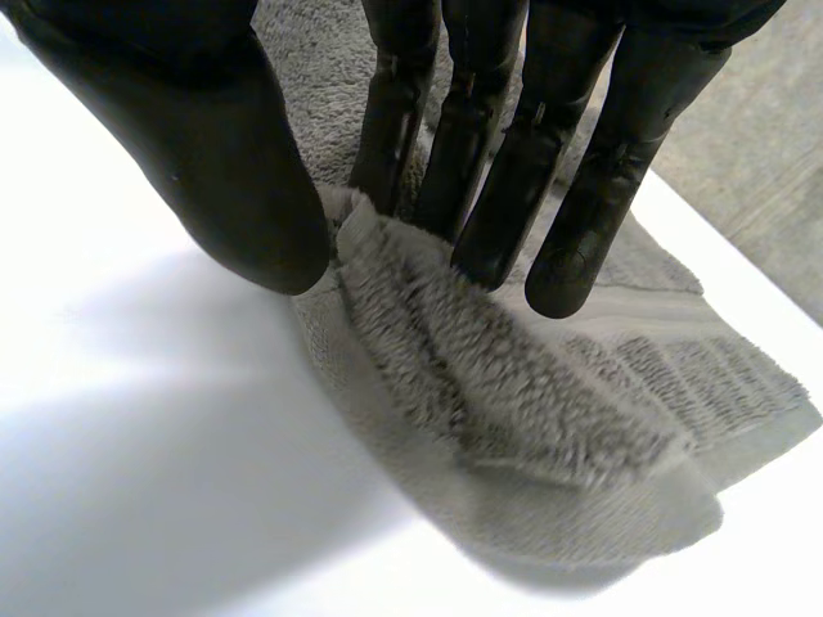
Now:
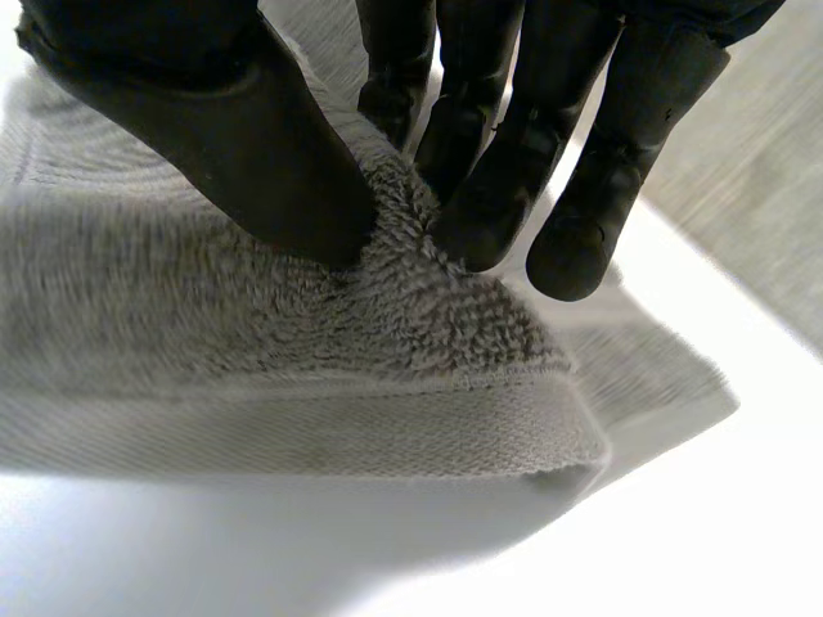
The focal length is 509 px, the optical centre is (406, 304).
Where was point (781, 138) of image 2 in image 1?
out of view
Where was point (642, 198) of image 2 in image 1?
[694, 206]
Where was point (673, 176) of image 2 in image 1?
[727, 185]
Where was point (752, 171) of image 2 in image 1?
[813, 183]
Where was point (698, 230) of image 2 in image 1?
[752, 241]
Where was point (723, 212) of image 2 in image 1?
[779, 224]
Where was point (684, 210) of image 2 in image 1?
[738, 219]
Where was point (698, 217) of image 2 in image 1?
[753, 228]
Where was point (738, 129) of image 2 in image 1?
[800, 140]
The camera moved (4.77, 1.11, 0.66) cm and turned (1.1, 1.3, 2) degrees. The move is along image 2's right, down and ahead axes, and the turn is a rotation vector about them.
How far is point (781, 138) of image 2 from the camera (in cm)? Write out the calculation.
Match in image 1: out of view, so can't triangulate
Estimated depth ~ 56.0 cm
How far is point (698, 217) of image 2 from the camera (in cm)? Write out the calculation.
Match in image 1: (753, 228)
Lens distortion: small
Corrected for the turn = (753, 228) rotated by (-1.1, -1.3, -2) degrees = (733, 227)
Shift in x = 733 - 698 = 35 px
Pixels from centre = 733 - 406 = 327 px
Depth = (focal length * move right - pixels from centre * move ahead) / shift = (509 * 4.77 - 327 * 0.66) / 35 = (2427.93 - 215.82) / 35 = 2212.11 / 35 = 63.2 cm
